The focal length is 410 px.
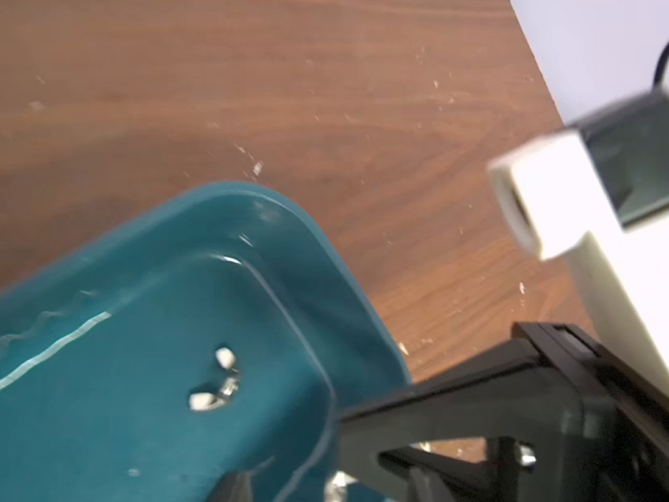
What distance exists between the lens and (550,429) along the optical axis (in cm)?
12.4

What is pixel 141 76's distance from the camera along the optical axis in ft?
0.819

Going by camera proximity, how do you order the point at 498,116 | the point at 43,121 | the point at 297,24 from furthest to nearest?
the point at 498,116 → the point at 297,24 → the point at 43,121

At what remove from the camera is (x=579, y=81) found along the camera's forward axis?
531 millimetres

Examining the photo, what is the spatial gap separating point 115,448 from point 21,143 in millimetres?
151

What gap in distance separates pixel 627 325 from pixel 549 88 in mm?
526

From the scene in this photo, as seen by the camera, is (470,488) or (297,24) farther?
(297,24)

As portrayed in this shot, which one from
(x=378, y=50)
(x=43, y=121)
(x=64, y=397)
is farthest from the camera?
(x=378, y=50)

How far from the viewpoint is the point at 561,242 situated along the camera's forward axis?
0.117 m

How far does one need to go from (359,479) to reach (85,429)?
13.0 cm

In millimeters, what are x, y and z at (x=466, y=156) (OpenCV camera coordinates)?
(132, -87, 413)

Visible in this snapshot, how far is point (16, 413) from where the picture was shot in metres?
0.177

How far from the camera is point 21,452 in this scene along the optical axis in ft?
0.572

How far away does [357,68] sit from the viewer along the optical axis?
358 mm

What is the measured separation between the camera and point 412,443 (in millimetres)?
144

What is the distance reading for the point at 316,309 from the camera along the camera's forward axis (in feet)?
0.800

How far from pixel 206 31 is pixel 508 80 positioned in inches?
14.72

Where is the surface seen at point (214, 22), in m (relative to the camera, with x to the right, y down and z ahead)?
(-0.086, -0.152, 0.289)

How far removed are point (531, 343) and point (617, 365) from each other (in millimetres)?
32

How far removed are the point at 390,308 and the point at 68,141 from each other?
0.749ft

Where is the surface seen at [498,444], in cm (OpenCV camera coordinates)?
(5.7, 6.3, 14.4)

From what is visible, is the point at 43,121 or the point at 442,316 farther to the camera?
the point at 442,316

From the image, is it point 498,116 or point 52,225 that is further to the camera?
point 498,116
